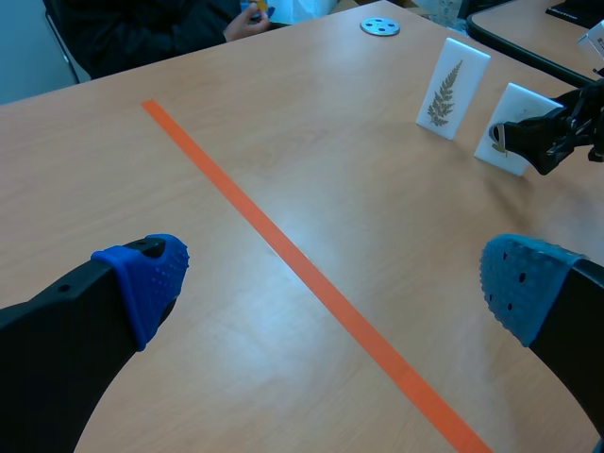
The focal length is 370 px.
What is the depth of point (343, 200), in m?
0.41
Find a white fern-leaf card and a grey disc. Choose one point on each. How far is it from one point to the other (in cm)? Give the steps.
White fern-leaf card: pixel (462, 65), depth ≈ 43.2 cm
Grey disc: pixel (376, 25), depth ≈ 69.7 cm
Gap across the image ≈ 20.3 cm
Depth gap = 69.7 - 43.2 = 26.5 cm
Distance = sqrt(gap across the image^2 + depth gap^2) = sqrt(20.3^2 + 26.5^2) = 33.4 cm
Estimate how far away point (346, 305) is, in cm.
33.1
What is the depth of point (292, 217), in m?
0.39
